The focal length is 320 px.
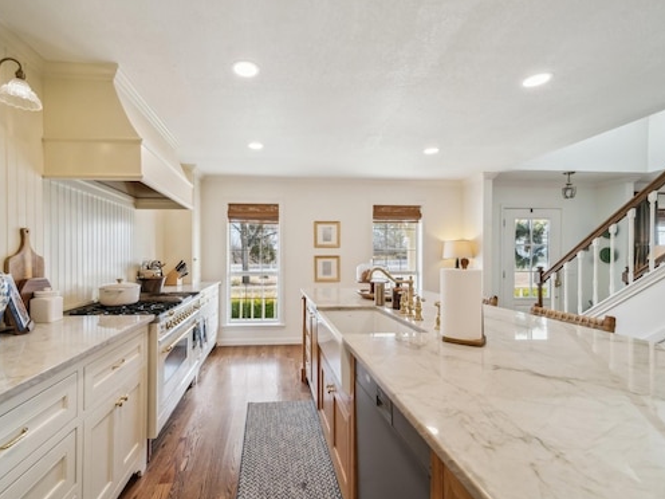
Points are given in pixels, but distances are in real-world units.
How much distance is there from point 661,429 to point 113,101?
263 centimetres

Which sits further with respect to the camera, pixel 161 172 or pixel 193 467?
pixel 161 172

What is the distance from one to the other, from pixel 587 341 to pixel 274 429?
1976mm

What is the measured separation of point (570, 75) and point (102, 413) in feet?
10.5

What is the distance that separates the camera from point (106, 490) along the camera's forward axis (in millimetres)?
1392

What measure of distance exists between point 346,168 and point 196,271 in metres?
2.38

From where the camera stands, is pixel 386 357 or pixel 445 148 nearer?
pixel 386 357

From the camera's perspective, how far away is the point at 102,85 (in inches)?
73.8

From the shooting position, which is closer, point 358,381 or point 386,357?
point 386,357

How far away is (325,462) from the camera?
2.00 m

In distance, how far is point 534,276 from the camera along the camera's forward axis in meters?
5.31

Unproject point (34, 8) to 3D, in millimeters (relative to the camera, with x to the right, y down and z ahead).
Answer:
(-1365, -1097, 1385)

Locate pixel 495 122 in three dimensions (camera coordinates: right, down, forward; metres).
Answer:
(1.37, -1.08, 2.89)

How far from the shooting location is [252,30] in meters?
1.59

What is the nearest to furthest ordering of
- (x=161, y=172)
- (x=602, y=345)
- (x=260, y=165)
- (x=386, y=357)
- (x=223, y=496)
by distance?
(x=386, y=357)
(x=602, y=345)
(x=223, y=496)
(x=161, y=172)
(x=260, y=165)

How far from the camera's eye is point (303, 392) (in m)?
3.00

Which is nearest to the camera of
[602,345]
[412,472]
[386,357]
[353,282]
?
[412,472]

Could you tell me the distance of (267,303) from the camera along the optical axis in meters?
4.81

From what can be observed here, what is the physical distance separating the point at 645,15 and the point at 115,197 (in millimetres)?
3467

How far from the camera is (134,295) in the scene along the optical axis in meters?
2.28

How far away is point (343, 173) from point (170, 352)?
3.28 meters

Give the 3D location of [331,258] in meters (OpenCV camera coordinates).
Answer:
(-0.04, 0.13, 4.91)

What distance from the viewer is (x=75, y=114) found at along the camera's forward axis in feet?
5.99
